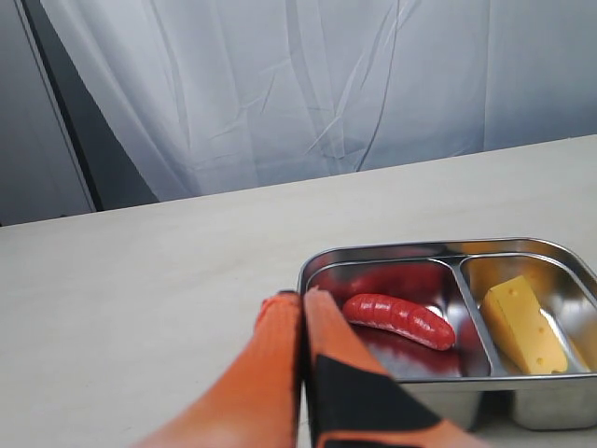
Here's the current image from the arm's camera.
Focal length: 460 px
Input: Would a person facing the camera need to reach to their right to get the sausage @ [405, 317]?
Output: no
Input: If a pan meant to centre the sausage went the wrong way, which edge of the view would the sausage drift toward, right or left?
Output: right
